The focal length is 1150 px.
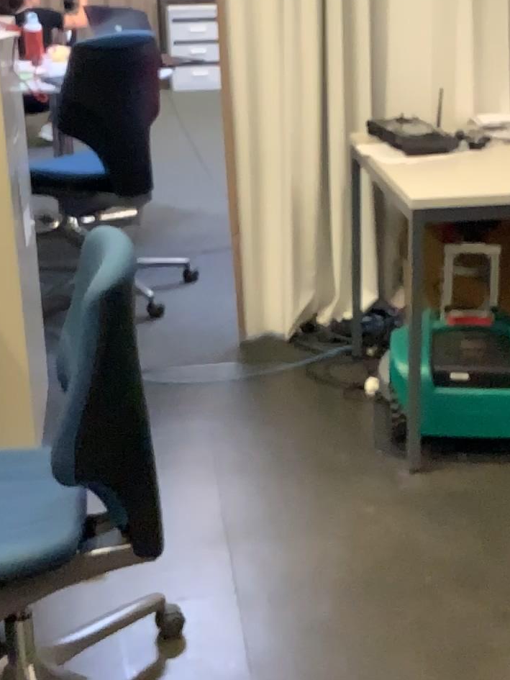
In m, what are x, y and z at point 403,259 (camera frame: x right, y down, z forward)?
(0.50, -0.27, 3.84)

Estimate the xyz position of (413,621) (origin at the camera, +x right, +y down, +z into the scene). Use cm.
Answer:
(33, 58, 243)

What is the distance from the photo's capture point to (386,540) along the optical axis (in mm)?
2723

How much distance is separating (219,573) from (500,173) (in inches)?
48.9

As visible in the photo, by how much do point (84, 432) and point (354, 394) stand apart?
66.4 inches

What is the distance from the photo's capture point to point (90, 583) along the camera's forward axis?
2.52 m

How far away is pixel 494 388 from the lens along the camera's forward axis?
2.99 m

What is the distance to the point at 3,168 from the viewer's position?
2743mm

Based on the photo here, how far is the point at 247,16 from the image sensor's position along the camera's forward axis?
3504 millimetres

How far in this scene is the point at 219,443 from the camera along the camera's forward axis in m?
3.22

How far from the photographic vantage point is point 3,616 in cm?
213

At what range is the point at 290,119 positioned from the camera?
3.68 meters

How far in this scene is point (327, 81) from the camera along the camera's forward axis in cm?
366

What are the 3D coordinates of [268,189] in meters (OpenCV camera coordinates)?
(0.04, -0.48, 3.70)
